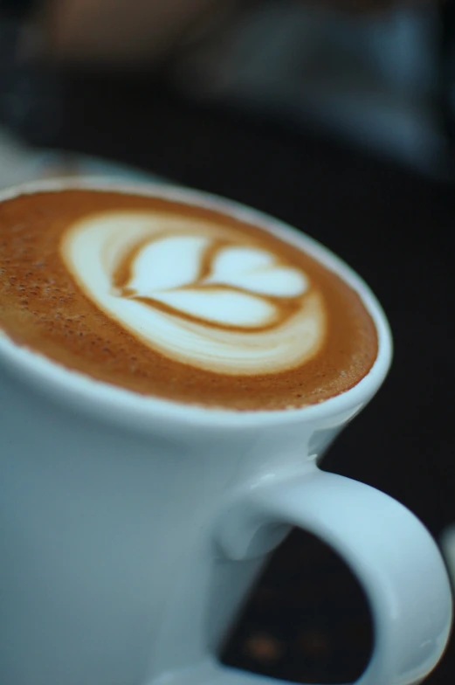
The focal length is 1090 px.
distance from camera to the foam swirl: 8.0 inches
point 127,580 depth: 7.2 inches
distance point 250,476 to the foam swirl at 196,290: 1.6 inches
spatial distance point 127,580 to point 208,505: 0.8 inches
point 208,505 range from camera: 7.1 inches
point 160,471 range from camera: 6.8 inches
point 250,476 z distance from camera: 7.0 inches
